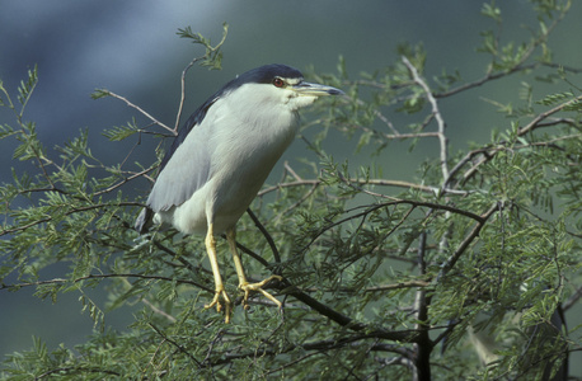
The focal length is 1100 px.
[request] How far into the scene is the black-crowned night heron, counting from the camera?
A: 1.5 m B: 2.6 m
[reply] A
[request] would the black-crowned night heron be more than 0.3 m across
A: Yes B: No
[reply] B
